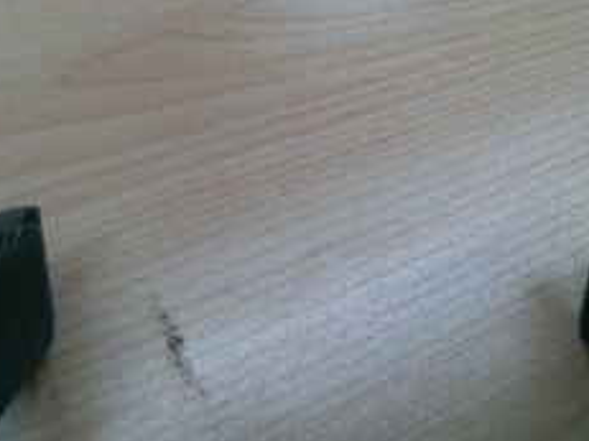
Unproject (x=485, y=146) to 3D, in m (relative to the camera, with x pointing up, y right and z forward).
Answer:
(0.015, 0.039, 0.115)

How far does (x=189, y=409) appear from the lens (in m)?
0.092

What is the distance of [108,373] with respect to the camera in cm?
9.4

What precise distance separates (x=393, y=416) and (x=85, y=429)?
0.051 meters

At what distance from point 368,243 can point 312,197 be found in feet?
0.046

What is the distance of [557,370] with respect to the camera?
98mm

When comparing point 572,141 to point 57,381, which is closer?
point 57,381

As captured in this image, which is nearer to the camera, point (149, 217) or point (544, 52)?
point (149, 217)

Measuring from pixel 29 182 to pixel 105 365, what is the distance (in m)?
0.041

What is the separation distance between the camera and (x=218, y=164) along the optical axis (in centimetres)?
11.1

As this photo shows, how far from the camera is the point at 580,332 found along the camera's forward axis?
0.101 m

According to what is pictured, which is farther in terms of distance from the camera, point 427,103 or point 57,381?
point 427,103

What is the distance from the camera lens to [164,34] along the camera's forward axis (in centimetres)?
12.4

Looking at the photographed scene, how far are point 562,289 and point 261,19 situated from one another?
85mm

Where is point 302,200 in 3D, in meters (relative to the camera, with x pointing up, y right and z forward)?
(0.004, 0.001, 0.109)

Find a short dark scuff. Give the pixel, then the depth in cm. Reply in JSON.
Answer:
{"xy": [174, 342], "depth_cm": 9.6}

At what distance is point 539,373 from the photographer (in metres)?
0.098

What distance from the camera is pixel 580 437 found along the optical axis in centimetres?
9.4
